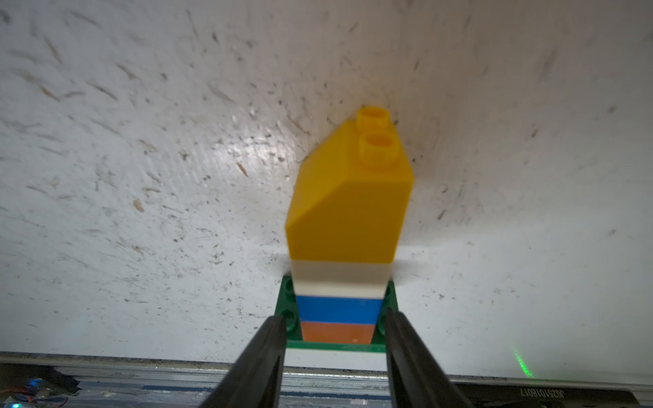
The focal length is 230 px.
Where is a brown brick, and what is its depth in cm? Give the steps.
Location: (338, 332)
Edge pixels: (302, 331), (372, 334)
Size in pixels = sqrt((372 - 302)^2 + (334 - 331)^2) = 70 px
Actual size: about 3.3 cm
Depth = focal length * actual size / size in pixels = 230 * 3.3 / 70 = 10.8 cm
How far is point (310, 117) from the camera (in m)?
0.078
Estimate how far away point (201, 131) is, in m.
0.080
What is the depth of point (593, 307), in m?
0.151
